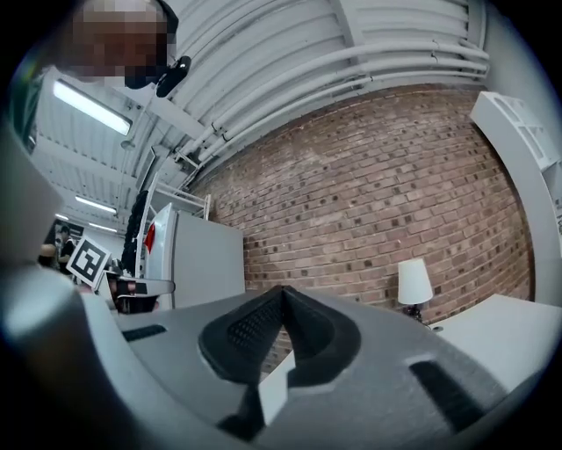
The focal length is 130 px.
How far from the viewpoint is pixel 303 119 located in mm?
1095

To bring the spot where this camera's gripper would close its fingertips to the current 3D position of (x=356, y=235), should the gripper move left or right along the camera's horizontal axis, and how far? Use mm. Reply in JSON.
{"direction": "right", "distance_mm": 404}

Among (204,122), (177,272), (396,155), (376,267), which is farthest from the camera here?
(204,122)

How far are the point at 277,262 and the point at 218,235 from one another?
42.0 centimetres

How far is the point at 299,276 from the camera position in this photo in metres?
0.77

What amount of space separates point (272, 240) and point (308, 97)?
1.25m

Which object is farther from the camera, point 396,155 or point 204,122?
point 204,122

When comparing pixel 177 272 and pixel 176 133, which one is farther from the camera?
pixel 176 133

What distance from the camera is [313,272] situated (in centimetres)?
73.2

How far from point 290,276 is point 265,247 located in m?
0.27

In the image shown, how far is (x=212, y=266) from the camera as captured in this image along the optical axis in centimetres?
67.4

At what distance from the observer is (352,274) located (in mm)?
629

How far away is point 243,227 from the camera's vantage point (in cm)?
108.5

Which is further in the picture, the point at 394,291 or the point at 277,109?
the point at 277,109

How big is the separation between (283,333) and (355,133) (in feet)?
4.86

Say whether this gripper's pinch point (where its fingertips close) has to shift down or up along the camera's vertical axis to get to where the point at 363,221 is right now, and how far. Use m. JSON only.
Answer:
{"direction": "up", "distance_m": 0.041}

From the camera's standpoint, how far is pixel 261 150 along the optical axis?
1247 millimetres

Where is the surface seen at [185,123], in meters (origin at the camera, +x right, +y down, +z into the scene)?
(-1.167, -1.146, 1.142)

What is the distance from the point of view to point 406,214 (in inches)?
22.08

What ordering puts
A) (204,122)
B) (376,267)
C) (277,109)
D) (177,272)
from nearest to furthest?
(177,272), (376,267), (277,109), (204,122)

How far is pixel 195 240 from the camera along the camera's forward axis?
619 mm

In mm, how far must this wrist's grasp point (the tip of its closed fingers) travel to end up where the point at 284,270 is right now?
760

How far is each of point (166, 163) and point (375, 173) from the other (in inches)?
92.76

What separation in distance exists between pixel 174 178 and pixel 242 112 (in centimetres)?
147.9

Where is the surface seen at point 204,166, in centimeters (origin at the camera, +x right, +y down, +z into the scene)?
(-117.8, -78.8, 170.3)

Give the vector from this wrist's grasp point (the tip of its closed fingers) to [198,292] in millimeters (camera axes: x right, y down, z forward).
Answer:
(-423, 314, 445)

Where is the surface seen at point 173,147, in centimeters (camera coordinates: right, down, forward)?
(-165.4, -108.8, 148.5)
